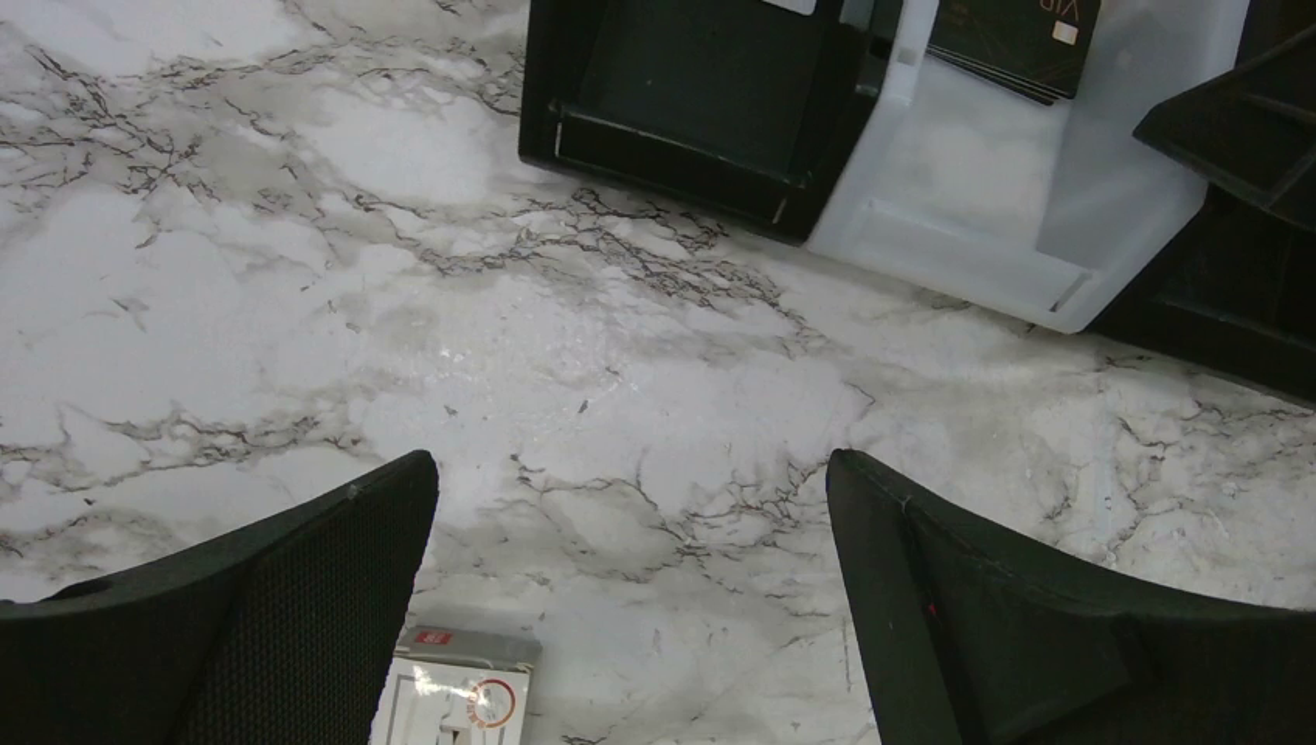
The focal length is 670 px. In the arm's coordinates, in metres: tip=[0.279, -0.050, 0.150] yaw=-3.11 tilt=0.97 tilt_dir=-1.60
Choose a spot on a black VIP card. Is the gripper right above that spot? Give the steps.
Black VIP card: at (1017, 39)
Spot straight below the gripper: (616, 453)
Error right in the image ~ 0.182 m
Error up in the image ~ 0.186 m
Image right, in the arm's axes = (cos(yaw), sin(yaw)) = (cos(-3.11), sin(-3.11)) = (-1.000, -0.032)
Image up, in the arm's axes = (-sin(yaw), cos(yaw)) = (0.032, -1.000)
Move = error right * image right + error up * image up = 0.182 * (-1.000, -0.032) + 0.186 * (0.032, -1.000) = (-0.176, -0.192) m
New position = tip + move = (0.279, -0.050) + (-0.176, -0.192) = (0.103, -0.242) m
Distance to move = sqrt((-0.176)**2 + (-0.192)**2) = 0.260 m
Lined up (within 0.02 m)? 0.260 >= 0.02, so no
